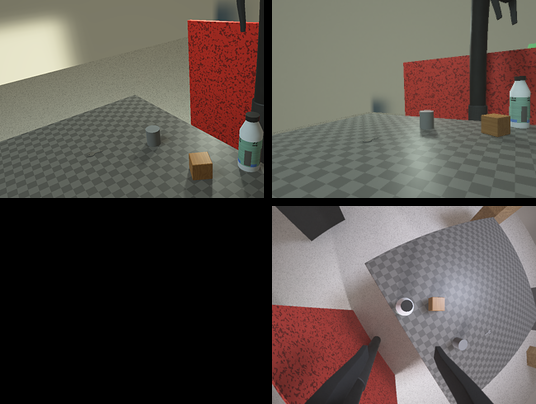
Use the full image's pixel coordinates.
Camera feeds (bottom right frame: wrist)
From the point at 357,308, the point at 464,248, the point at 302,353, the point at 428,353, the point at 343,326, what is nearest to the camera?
the point at 302,353

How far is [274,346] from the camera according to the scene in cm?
18.7

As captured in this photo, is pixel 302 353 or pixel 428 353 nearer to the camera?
pixel 302 353

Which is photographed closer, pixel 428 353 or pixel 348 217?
pixel 428 353

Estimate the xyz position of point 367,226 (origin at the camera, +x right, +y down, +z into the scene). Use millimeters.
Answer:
(-455, -1018, 1319)

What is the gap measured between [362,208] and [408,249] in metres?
1.588

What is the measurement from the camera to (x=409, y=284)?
46.1 centimetres

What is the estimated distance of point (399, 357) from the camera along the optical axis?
4.162ft

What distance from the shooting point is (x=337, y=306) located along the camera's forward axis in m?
1.227

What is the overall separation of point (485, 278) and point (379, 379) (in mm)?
950

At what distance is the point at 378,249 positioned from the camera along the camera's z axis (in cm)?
131.5

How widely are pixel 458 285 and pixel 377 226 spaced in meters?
1.376

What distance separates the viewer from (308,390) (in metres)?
0.218

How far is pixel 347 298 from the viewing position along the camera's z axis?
124.6cm

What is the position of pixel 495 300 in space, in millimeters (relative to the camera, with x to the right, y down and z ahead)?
(469, -26, 507)

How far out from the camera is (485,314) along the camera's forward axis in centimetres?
49.4

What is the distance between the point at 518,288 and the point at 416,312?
0.714 m
